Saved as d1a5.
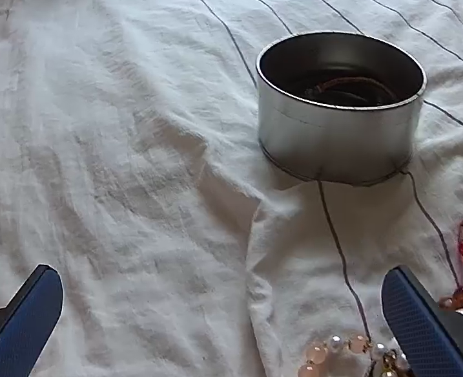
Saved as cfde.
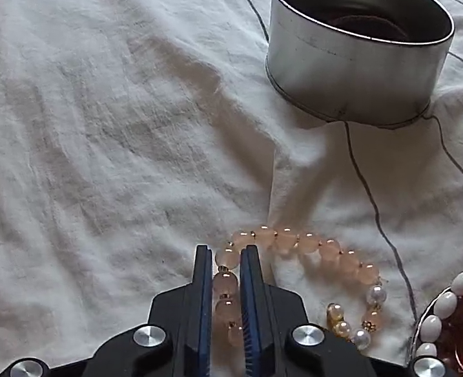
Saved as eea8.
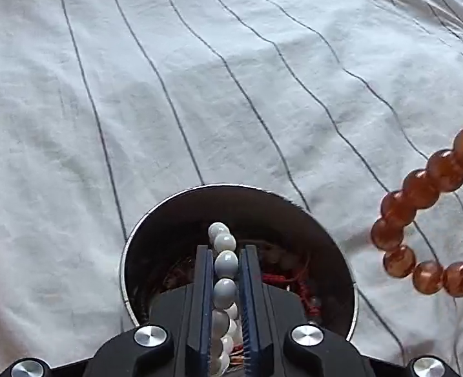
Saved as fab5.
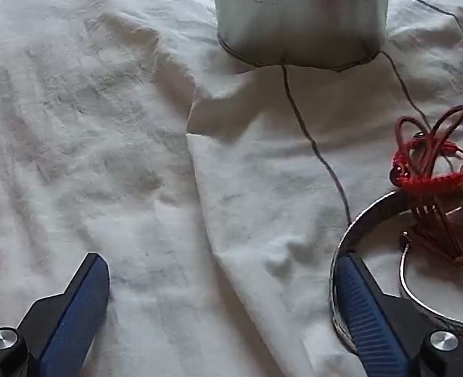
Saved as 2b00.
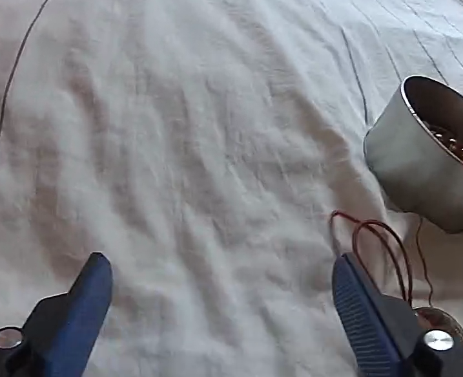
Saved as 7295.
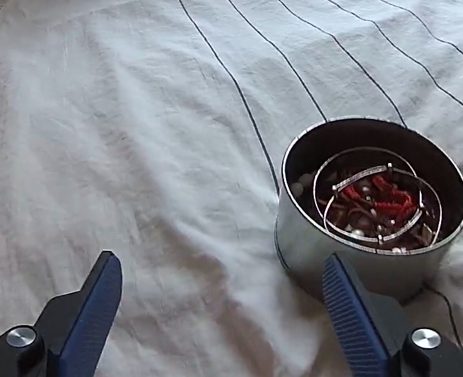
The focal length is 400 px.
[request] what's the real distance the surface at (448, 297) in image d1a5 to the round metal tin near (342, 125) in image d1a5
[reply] 0.094 m
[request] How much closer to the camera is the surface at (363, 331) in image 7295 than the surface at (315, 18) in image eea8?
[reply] 0.292 m
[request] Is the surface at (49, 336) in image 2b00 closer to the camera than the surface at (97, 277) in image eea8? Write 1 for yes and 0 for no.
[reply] 1
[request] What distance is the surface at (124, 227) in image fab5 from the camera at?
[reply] 0.138 m
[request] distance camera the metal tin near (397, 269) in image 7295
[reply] 0.160 m
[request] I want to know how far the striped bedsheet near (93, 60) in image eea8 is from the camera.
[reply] 0.278 m
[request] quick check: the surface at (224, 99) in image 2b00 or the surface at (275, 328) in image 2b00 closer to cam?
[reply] the surface at (275, 328) in image 2b00
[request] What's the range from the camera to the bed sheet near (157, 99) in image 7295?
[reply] 0.279 m
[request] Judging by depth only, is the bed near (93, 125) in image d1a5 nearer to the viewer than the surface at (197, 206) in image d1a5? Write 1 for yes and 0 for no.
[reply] 0
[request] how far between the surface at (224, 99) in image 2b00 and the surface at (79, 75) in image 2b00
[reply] 0.080 m
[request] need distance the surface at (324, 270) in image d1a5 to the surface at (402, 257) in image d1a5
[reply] 0.039 m
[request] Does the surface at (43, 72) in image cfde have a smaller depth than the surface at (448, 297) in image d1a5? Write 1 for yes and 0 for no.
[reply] 0
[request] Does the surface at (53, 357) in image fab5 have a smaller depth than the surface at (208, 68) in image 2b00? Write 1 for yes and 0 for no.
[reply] 1
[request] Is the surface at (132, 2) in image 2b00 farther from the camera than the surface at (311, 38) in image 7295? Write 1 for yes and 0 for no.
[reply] 0
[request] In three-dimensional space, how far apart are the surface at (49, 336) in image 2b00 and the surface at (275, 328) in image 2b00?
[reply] 0.097 m
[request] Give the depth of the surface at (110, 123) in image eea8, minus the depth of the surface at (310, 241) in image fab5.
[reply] 0.109 m
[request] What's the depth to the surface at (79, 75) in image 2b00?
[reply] 0.193 m
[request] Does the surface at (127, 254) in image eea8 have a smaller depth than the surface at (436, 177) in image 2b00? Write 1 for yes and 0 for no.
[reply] 1
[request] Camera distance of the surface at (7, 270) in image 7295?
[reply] 0.185 m
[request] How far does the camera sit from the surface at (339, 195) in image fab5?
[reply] 0.138 m
